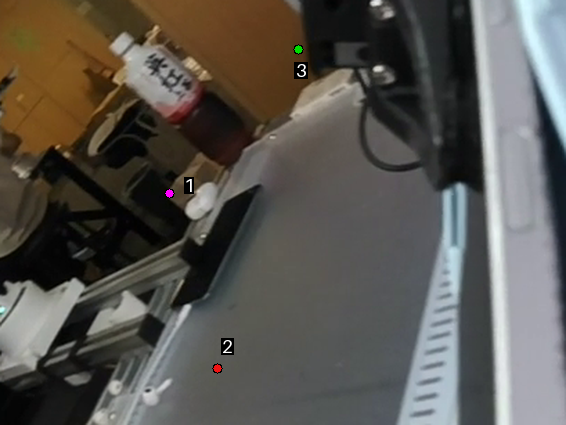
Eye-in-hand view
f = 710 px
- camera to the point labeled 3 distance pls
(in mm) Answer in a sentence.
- That's 1586 mm.
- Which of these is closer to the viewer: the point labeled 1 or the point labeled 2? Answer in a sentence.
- The point labeled 2 sits closer.
